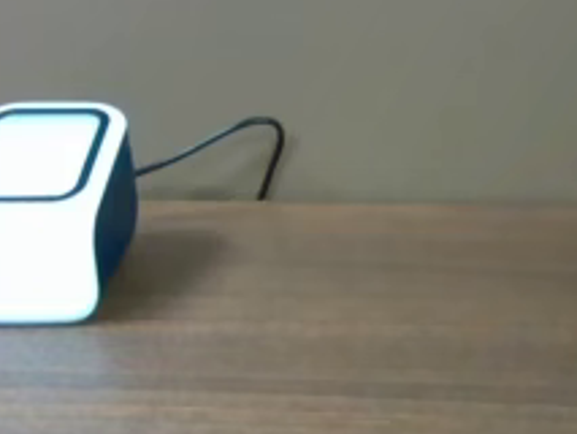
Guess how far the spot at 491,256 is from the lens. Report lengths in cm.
Estimated at 53.7 centimeters.
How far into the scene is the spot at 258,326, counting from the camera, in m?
The camera is 0.485 meters from the spot at 258,326.
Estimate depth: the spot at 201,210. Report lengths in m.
It's about 0.635 meters away.
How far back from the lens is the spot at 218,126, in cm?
Close to 63.7 centimeters.
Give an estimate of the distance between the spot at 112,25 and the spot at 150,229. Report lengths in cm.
It's about 13.5 centimeters.
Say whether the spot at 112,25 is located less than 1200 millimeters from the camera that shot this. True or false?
true
